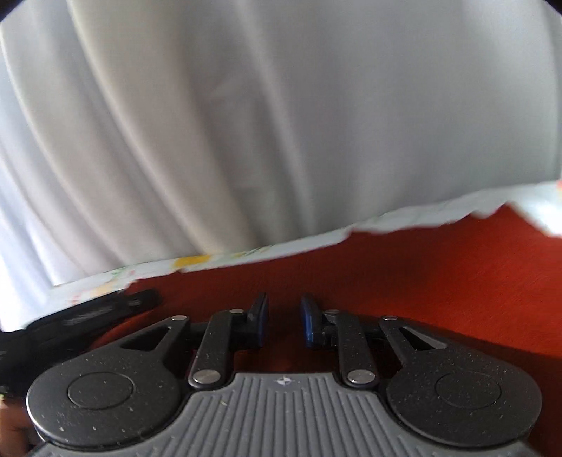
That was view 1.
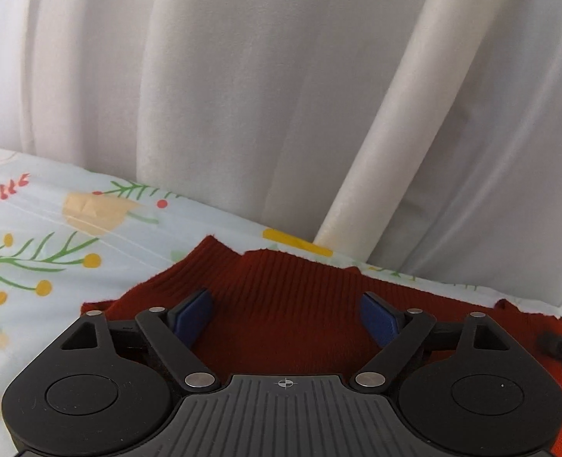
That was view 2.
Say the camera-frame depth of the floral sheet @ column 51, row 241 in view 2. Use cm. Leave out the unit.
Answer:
15.8
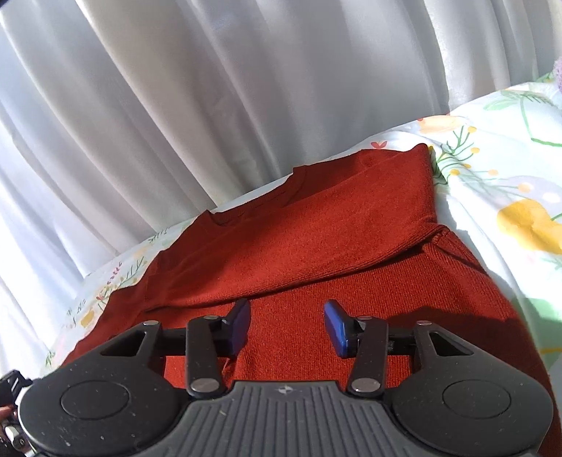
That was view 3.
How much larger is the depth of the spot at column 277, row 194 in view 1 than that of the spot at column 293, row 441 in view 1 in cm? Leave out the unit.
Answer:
30.6
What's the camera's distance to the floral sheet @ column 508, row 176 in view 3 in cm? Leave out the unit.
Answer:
20.3
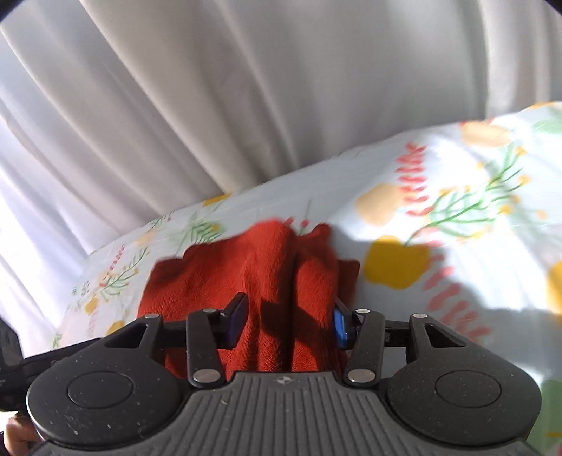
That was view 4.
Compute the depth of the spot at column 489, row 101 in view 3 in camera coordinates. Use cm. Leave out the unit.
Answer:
27.0
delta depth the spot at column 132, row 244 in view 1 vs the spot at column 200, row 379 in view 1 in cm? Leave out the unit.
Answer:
33.8
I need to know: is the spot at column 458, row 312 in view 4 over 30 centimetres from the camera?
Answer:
No.
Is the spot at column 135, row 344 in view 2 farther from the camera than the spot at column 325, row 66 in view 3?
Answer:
No.
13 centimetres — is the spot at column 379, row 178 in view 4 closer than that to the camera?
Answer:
No.
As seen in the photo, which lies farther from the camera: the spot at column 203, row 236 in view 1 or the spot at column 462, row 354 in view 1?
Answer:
spot at column 203, row 236 in view 1
